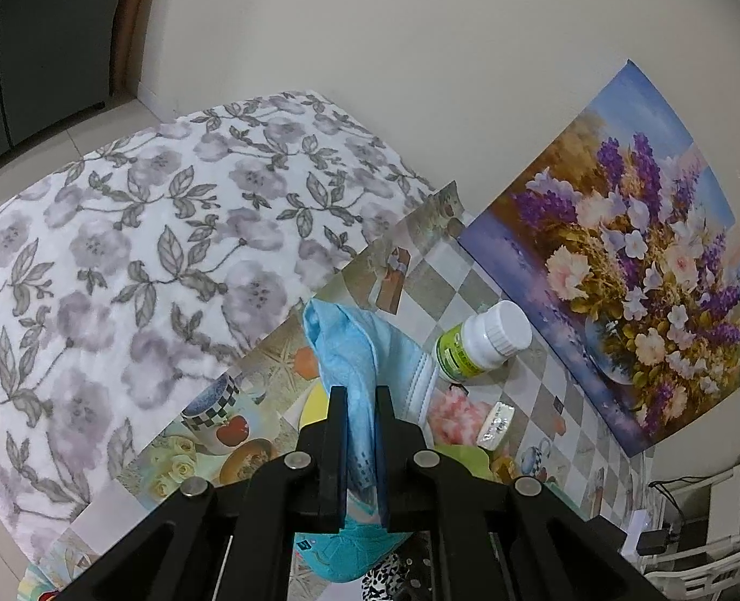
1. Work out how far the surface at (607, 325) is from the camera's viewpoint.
41.9 centimeters.
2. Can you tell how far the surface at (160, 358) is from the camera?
It's roughly 22.4 centimeters from the lens.
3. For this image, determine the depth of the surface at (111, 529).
The surface at (111, 529) sits about 13.8 centimeters away.
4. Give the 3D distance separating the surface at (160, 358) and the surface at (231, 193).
Around 19.8 centimeters.
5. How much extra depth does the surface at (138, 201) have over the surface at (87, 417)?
Around 10.1 centimeters, I think.
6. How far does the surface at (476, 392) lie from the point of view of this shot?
36.0 centimeters from the camera.
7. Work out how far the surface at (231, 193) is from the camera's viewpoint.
Close to 33.2 centimeters.
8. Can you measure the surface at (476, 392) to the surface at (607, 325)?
Looks like 26.3 centimeters.
